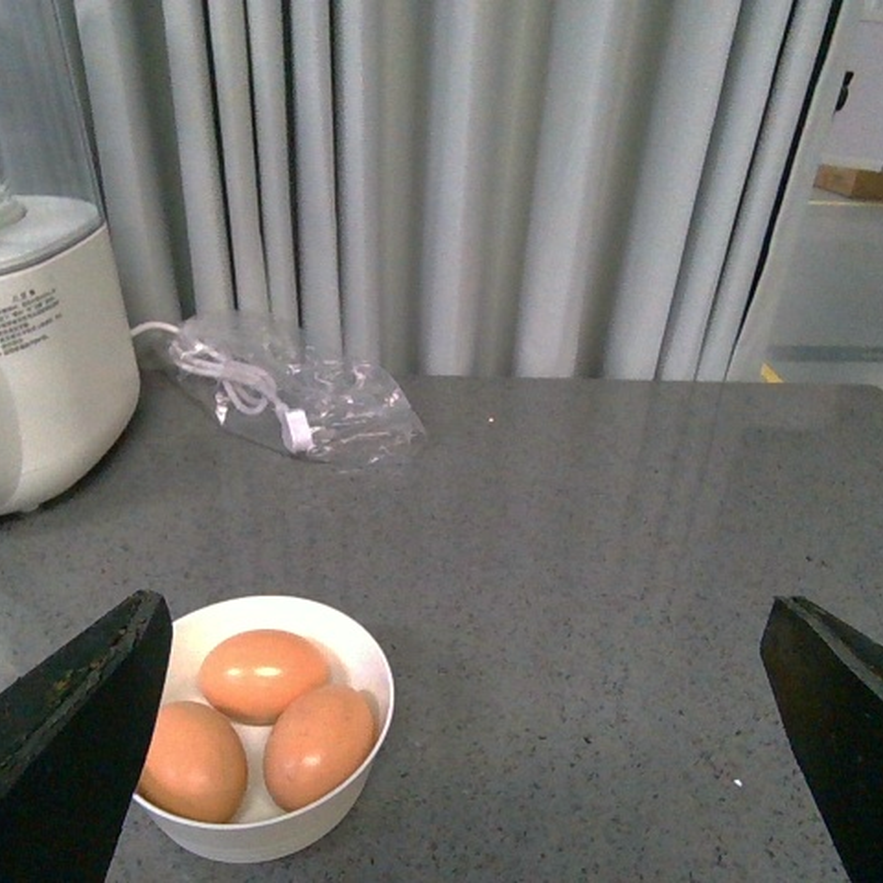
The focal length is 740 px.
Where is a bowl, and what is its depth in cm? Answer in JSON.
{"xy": [265, 832], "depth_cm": 26.8}
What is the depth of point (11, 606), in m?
0.418
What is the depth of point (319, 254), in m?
0.627
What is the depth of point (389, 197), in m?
0.619
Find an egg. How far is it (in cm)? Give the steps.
Location: (195, 764)
Edges: (184, 815), (214, 710)
Span in pixels = √((214 - 184)² + (815 - 710)²) = 109 px
Real span ≈ 4.3 cm
Depth = focal length · real span / span in pixels = 740 · 4.3 / 109 = 29.2 cm
